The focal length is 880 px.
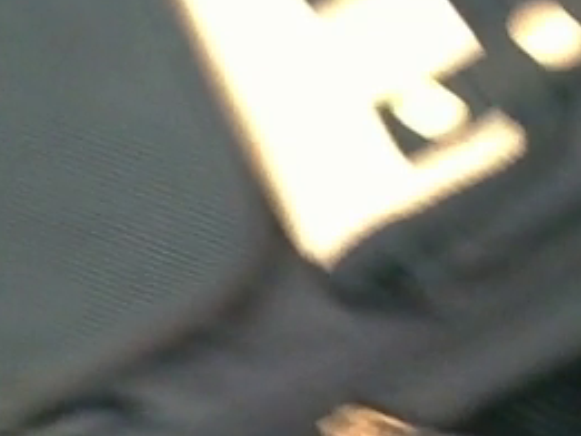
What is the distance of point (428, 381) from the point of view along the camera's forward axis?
0.208 m

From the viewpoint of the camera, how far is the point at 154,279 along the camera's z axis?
8.60 inches

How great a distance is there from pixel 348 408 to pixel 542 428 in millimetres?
49

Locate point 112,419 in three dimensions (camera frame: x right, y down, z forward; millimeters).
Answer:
(-44, 50, 211)

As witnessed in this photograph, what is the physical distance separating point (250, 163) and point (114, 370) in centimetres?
6.3

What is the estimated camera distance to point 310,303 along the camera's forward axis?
21.6 centimetres

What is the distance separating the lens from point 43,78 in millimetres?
266

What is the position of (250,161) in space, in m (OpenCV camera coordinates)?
(-0.011, -0.014, 0.229)

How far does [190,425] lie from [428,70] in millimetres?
109

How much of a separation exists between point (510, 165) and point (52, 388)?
0.400 ft

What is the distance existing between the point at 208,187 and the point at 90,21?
81 millimetres

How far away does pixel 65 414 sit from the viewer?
8.33 inches

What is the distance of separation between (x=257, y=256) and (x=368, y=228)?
0.028 metres

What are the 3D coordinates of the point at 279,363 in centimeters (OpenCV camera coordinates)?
(-0.3, 3.6, 21.1)

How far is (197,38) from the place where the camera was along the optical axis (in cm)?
25.6

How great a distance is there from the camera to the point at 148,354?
0.694 ft

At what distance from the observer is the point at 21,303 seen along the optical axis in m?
0.226

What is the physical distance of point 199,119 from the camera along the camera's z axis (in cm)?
24.0
